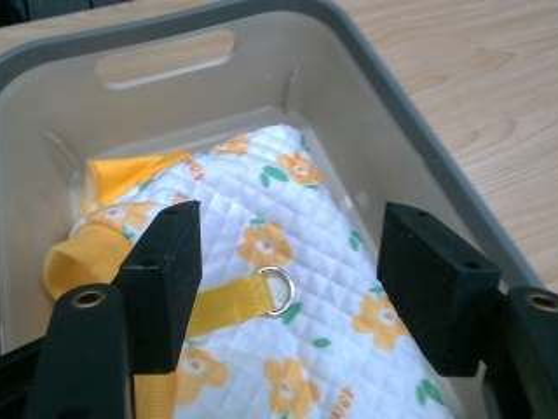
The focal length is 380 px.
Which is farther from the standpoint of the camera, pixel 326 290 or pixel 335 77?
pixel 335 77

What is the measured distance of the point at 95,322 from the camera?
0.060m

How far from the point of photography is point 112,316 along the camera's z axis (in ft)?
0.200

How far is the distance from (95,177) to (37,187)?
0.100 ft

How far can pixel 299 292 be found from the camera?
0.197 meters

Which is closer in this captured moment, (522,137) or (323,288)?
(323,288)

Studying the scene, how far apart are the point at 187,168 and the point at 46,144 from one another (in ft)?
0.303

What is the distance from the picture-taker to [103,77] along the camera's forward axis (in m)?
0.221

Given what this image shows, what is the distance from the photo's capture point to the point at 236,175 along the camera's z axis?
0.197 meters

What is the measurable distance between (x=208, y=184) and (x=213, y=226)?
0.078ft

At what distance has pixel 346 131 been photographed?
234 millimetres

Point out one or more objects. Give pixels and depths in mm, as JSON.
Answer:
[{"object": "quilted floral garment", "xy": [295, 350], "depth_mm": 186}]

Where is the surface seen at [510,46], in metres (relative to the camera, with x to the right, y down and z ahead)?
(0.198, -0.140, 0.337)

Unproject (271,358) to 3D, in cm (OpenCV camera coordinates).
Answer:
(-0.4, 6.9, 17.5)

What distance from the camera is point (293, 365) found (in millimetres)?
180

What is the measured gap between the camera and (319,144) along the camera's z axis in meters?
0.269

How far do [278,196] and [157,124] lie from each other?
0.110 metres

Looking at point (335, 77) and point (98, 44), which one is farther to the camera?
point (335, 77)
